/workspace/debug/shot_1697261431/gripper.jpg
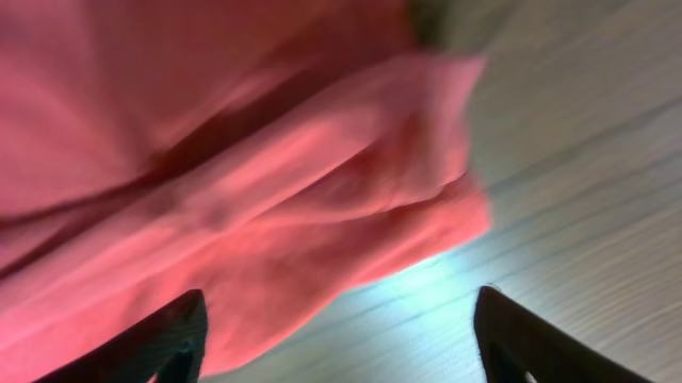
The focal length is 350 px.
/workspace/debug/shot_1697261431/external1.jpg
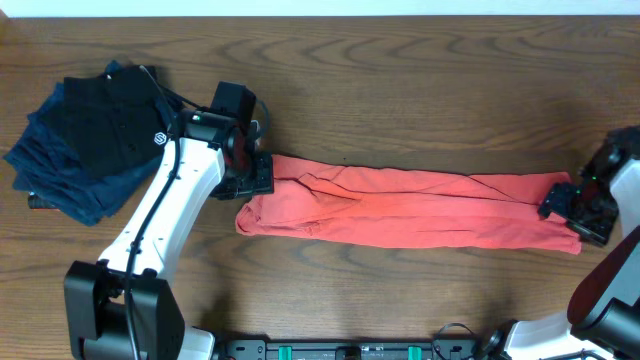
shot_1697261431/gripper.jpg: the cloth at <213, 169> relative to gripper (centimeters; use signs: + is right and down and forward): (-4.2, -2.9, 3.6)
